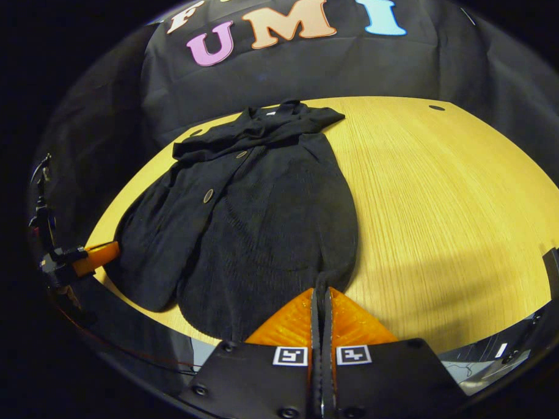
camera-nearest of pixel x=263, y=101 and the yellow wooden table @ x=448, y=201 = yellow wooden table @ x=448, y=201
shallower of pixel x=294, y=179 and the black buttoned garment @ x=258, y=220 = black buttoned garment @ x=258, y=220
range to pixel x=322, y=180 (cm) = 23.1
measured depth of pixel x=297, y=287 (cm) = 14.6
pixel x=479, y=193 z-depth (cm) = 16.0
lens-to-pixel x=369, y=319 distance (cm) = 8.8
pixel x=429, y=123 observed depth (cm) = 32.8
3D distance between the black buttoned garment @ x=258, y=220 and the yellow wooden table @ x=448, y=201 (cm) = 21.4
